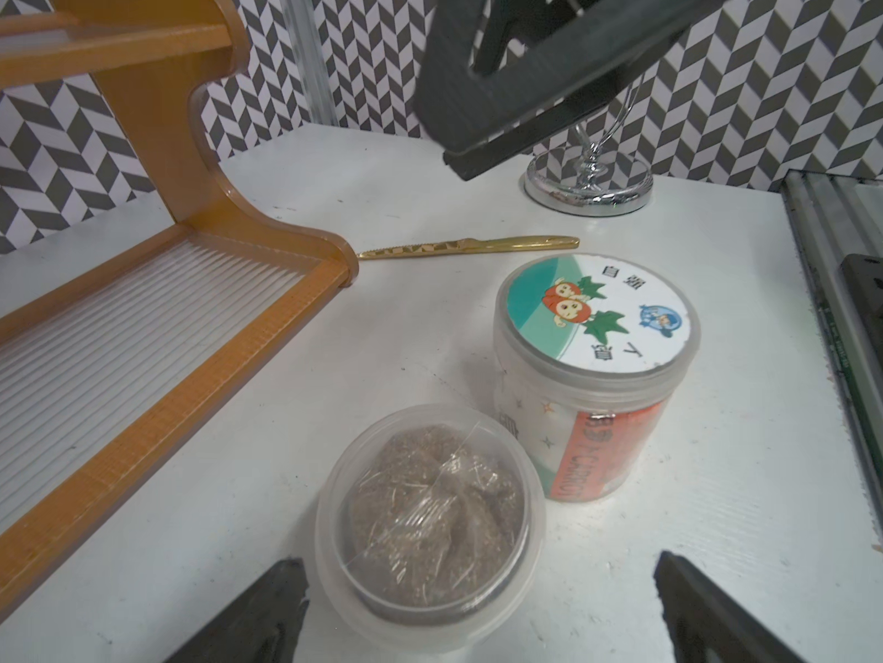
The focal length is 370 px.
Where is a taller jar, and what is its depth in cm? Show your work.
Location: (594, 368)
Edge pixels: (493, 322), (659, 418)
Size in pixels = √((659 − 493)² + (418 − 322)²) = 192 px
Physical size ≈ 7.7 cm
Distance from the camera = focal length × physical size ÷ size in pixels = 370 × 7.7 ÷ 192 = 14.8 cm
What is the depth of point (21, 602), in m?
0.161
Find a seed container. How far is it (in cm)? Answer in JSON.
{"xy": [430, 520], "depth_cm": 12.3}
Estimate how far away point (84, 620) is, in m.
0.158
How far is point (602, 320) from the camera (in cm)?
15.4
